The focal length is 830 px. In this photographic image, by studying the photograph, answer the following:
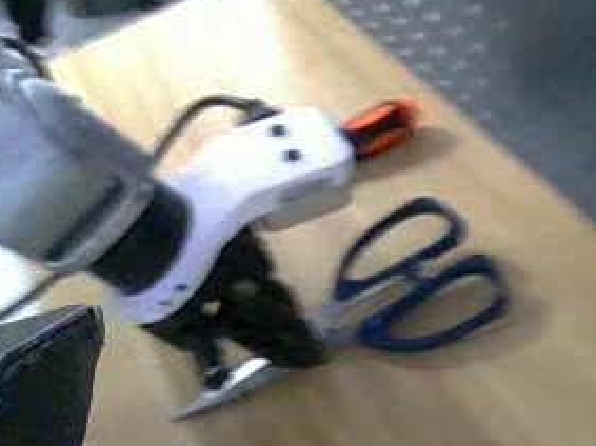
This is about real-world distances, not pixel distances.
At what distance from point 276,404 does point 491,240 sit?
0.480ft

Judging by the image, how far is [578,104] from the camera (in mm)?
425

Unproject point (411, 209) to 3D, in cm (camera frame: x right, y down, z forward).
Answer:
(6.4, -0.7, 46.7)

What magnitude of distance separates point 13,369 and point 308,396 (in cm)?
33.0

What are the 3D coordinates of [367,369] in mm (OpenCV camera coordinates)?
(34, 71, 402)

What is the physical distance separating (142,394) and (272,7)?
39.1cm

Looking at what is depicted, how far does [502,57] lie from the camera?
0.472 m

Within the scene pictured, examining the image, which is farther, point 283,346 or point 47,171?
point 283,346

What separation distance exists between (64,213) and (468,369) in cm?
19.6

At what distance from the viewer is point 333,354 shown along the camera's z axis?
0.414m

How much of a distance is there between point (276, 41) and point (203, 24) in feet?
0.269

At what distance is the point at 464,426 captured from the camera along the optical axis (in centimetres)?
36.6

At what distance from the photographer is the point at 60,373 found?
0.286ft

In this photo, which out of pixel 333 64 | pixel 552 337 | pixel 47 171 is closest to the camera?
pixel 47 171

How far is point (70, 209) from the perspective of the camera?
0.322 meters

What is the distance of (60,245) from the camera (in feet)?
1.083

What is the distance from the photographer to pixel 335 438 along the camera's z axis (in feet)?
1.234

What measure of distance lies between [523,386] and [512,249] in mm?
88

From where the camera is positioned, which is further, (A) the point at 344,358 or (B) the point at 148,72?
(B) the point at 148,72

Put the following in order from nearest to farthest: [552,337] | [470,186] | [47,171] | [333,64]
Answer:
[47,171] < [552,337] < [470,186] < [333,64]

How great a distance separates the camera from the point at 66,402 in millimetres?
89

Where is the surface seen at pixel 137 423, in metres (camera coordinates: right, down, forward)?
(-0.079, 0.100, 0.409)

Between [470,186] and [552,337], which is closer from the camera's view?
[552,337]
